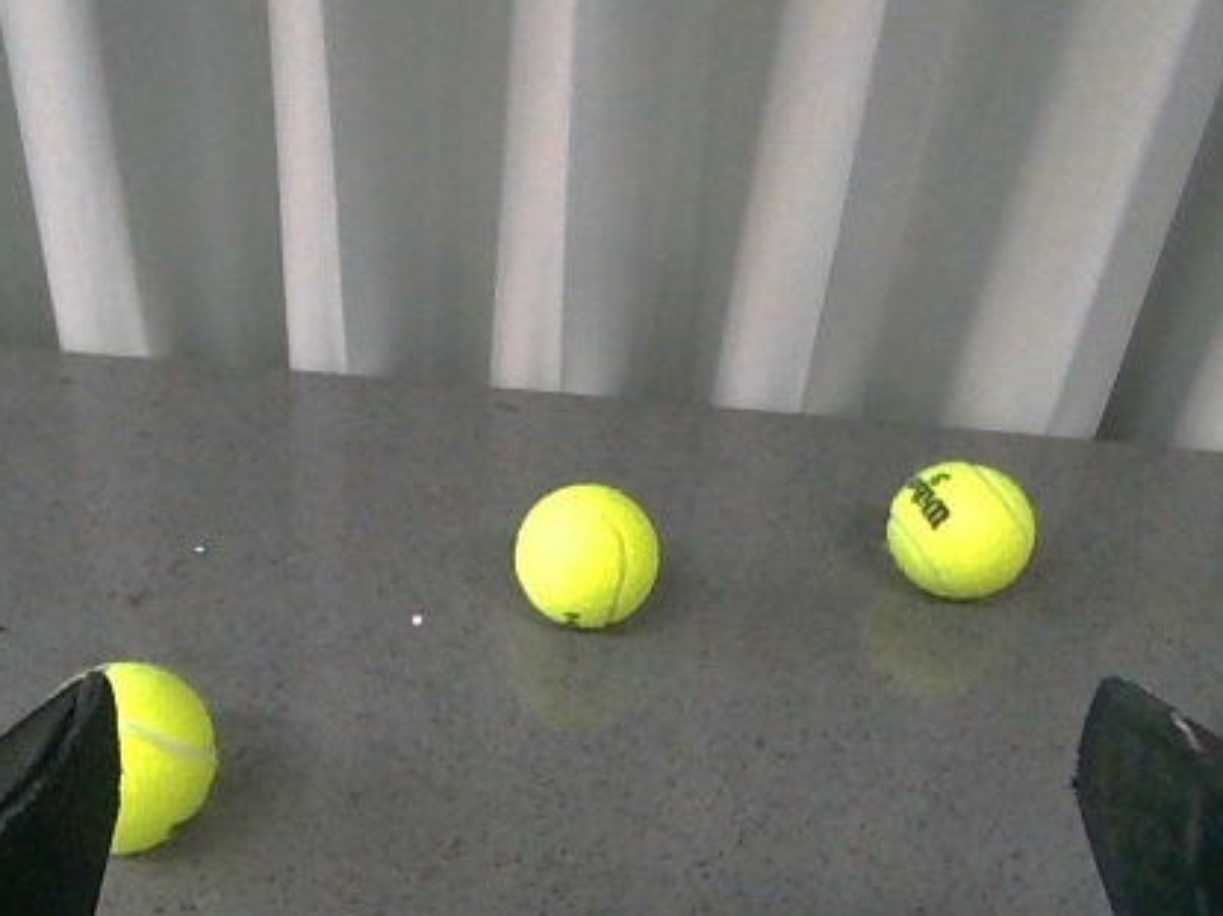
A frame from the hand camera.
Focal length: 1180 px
<question>The ball @ (959, 513) — depth (millimeters)?</question>
<answer>roughly 565 mm</answer>
<question>The ball @ (959, 513): how wide (millimeters)?</question>
<answer>roughly 68 mm</answer>
